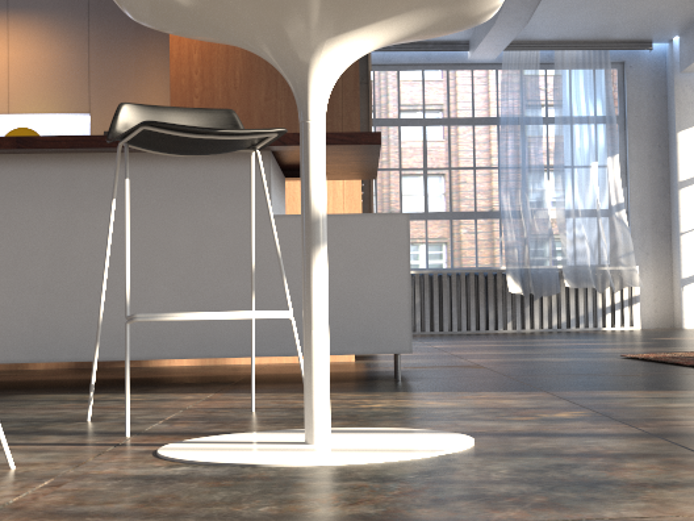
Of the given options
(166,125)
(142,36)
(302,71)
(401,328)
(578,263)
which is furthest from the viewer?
(578,263)

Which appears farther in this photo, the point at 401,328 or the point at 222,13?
the point at 401,328

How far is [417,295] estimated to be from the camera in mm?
15605

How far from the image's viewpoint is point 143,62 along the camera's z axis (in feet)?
23.9

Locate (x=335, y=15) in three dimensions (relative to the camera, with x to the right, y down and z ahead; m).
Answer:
(-0.02, -0.46, 2.20)

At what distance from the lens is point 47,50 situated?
7.30m

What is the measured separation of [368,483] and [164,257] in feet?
9.53

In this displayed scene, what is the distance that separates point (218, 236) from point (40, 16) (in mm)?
3374

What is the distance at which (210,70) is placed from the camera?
6722 mm

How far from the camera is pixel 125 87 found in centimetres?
728

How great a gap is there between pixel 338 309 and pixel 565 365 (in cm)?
151

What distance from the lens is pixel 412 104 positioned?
1605cm

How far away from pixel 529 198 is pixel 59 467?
14069 millimetres

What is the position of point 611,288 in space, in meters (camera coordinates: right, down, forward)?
(3.60, 0.38, 15.62)

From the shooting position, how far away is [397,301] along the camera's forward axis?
4548 mm

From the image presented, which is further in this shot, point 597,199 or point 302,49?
point 597,199

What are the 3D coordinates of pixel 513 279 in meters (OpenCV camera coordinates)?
(2.18, 0.25, 15.15)

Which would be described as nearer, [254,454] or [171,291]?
[254,454]

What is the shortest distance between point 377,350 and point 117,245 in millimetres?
1083

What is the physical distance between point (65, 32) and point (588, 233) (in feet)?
31.5

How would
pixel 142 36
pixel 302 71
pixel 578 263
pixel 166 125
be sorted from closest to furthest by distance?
pixel 302 71
pixel 166 125
pixel 142 36
pixel 578 263

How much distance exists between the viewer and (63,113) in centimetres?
729

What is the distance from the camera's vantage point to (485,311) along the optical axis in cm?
1562
